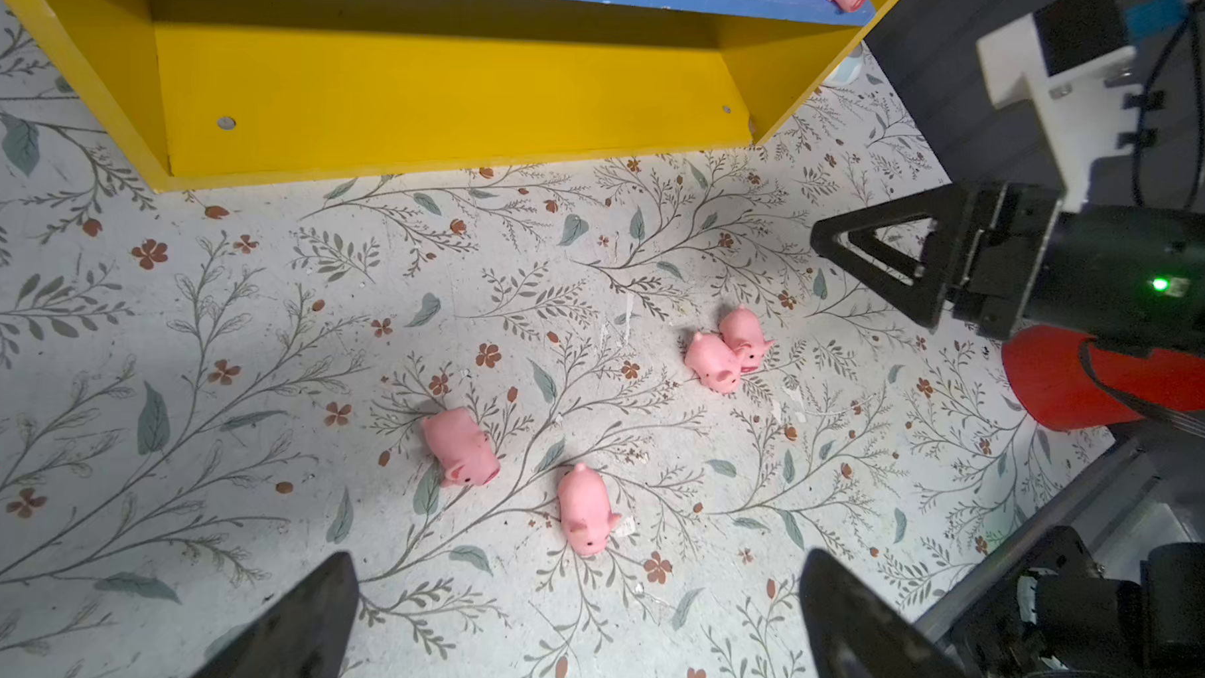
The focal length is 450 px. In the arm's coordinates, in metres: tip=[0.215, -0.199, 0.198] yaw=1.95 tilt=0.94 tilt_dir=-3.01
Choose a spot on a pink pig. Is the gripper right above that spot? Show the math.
Pink pig: at (455, 438)
Where the gripper would land: (471, 558)
Error right in the picture ≈ -0.017 m
Error up in the picture ≈ 0.056 m
Picture right, in the arm's axes = (cos(yaw), sin(yaw)) = (cos(1.95), sin(1.95)) = (-0.370, 0.929)
Picture up, in the arm's axes = (-sin(yaw), cos(yaw)) = (-0.929, -0.370)
Move = error right × picture right + error up × picture up = -0.017 × (-0.370, 0.929) + 0.056 × (-0.929, -0.370) = (-0.046, -0.037) m
New position = tip + move = (0.215, -0.199) + (-0.046, -0.037) = (0.169, -0.236) m
Length of the move = √((-0.046)² + (-0.037)²) = 0.059 m
Lined up (within 0.02 m)? 0.059 ≥ 0.02, so no
